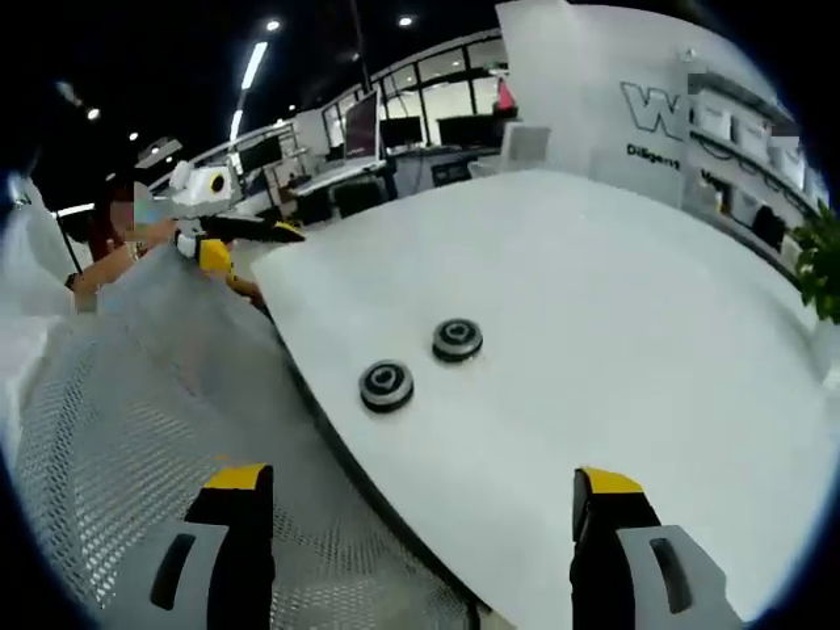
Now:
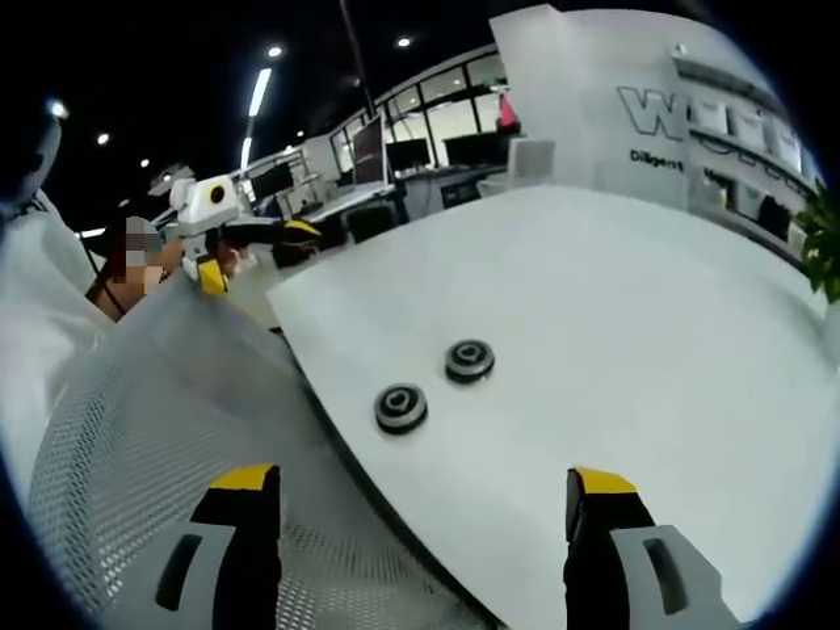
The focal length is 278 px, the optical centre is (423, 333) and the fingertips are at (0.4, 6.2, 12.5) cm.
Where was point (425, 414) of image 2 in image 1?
[411, 393]
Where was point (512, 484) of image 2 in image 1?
[503, 472]
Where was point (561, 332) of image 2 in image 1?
[551, 316]
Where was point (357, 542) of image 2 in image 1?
[340, 526]
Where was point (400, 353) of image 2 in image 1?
[387, 329]
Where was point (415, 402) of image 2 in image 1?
[401, 380]
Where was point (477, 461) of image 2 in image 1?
[465, 444]
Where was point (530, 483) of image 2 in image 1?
[523, 473]
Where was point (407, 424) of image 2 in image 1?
[393, 403]
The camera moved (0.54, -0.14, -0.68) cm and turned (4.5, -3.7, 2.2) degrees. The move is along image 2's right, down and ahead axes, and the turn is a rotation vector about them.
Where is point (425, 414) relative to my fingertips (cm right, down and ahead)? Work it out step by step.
Same point in image 1: (411, 393)
Lens distortion: small
Corrected for the turn = (411, 393) rotated by (-4.5, 3.7, -2.2) degrees = (432, 416)
Disparity in x = 432 − 425 = 7 px, too small to triangulate
Depth ≈ 21.1 cm
Right of the camera ≈ 0.2 cm
Down from the camera ≈ 6.3 cm
Offset = (right, down, depth) − fingertips = (0.2, 6.3, 21.1) − (0.4, 6.2, 12.5) = (-0.2, 0.1, 8.6) cm
Would the fingertips close on that exact spot? no
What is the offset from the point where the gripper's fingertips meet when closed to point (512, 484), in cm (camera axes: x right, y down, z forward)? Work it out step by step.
Same point in image 1: (503, 472)
Lens distortion: too large to triangulate
Depth ≈ 15.7 cm
Right of the camera ≈ 5.9 cm
Down from the camera ≈ 10.0 cm
Offset = (right, down, depth) − fingertips = (5.9, 10.0, 15.7) − (0.4, 6.2, 12.5) = (5.5, 3.8, 3.2) cm
Would the fingertips close on that exact spot? no
